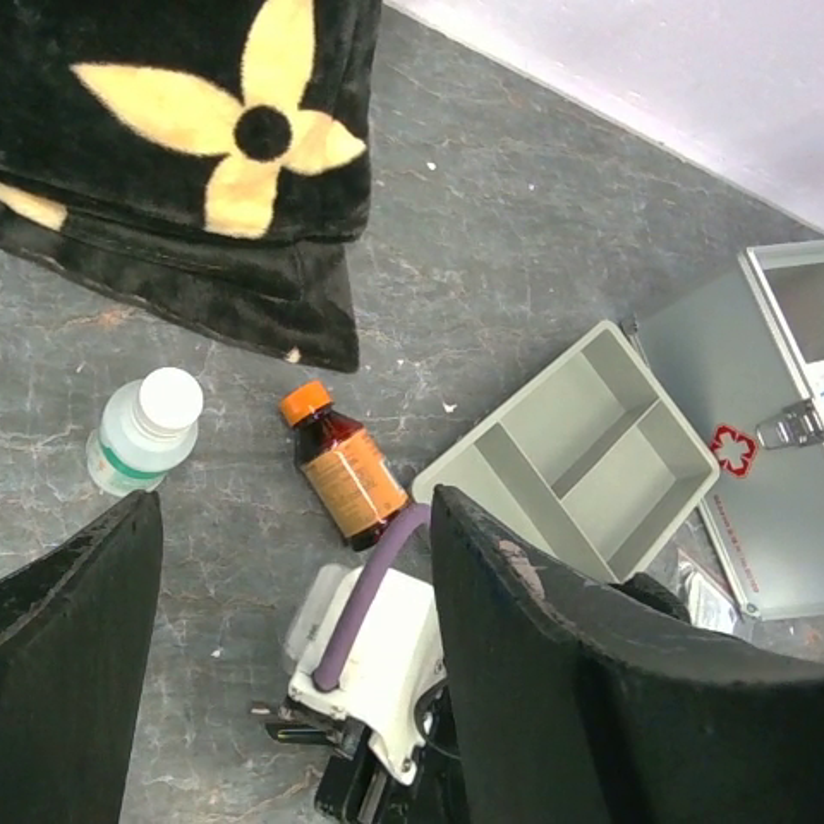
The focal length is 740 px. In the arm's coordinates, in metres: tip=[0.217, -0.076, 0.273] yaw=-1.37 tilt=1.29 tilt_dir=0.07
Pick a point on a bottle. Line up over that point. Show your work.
Bottle: at (339, 459)
Spot straight below the gripper: (97, 630)
Error right in the picture ≈ 0.118 m
Error up in the picture ≈ 0.092 m
Picture right, in the arm's axes = (cos(yaw), sin(yaw)) = (cos(-1.37), sin(-1.37)) = (0.199, -0.980)
Picture up, in the arm's axes = (-sin(yaw), cos(yaw)) = (0.980, 0.199)
Move = error right * picture right + error up * picture up = 0.118 * (0.199, -0.980) + 0.092 * (0.980, 0.199) = (0.114, -0.097) m
New position = tip + move = (0.217, -0.076) + (0.114, -0.097) = (0.331, -0.173) m
Length of the move = sqrt(0.114^2 + (-0.097)^2) = 0.150 m
Lined up to begin with (within 0.02 m)? 0.150 >= 0.02, so no
